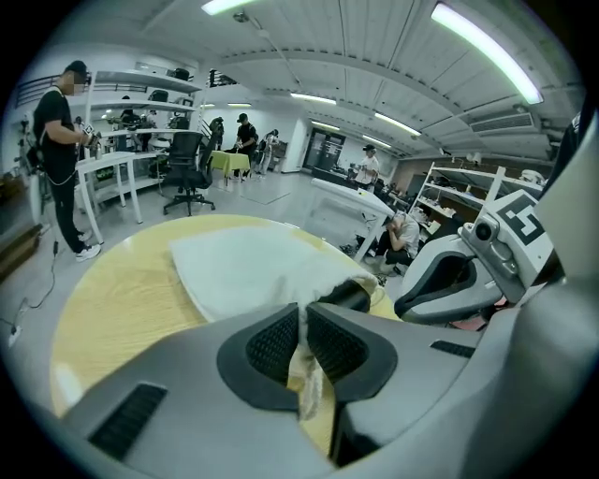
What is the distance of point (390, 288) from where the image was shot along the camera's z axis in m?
1.433

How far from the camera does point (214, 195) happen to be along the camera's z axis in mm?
2290

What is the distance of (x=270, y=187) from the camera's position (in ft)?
11.468

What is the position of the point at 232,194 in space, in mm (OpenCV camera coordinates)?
(-1329, -834, 2531)

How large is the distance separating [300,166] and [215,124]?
5.339 meters

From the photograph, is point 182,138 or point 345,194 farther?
point 182,138

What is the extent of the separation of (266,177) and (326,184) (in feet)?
12.969

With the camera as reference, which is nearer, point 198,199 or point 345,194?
point 345,194

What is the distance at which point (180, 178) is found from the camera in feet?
4.066

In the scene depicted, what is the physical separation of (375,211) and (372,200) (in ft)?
0.526

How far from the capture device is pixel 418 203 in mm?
3012

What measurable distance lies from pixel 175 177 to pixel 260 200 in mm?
1539

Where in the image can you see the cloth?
(301,351)

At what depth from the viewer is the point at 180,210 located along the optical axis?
5.178 ft

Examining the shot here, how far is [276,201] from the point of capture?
2.803 m

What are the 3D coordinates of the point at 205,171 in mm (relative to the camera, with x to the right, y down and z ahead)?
(-1155, -791, 1433)

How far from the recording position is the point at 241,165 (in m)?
2.905
